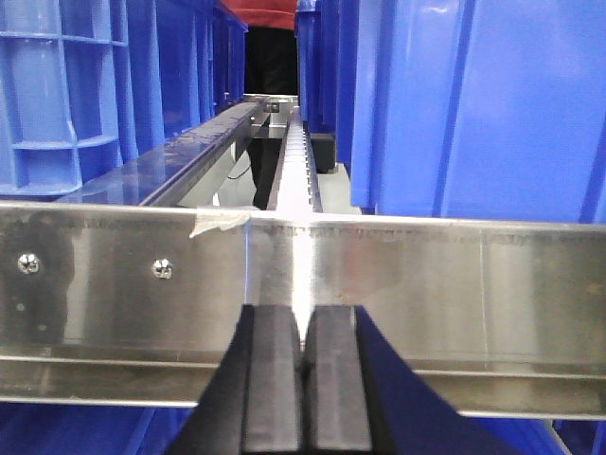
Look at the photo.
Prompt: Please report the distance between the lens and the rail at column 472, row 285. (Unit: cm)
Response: 21.6 centimeters

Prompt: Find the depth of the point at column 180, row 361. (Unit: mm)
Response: 218 millimeters

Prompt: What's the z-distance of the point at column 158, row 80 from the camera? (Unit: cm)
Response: 38.4 centimeters

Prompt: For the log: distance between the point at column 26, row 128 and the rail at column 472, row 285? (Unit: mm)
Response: 227 millimeters

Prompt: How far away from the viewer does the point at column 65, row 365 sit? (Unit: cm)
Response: 21.9 centimeters

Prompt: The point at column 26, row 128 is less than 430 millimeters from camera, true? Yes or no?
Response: yes

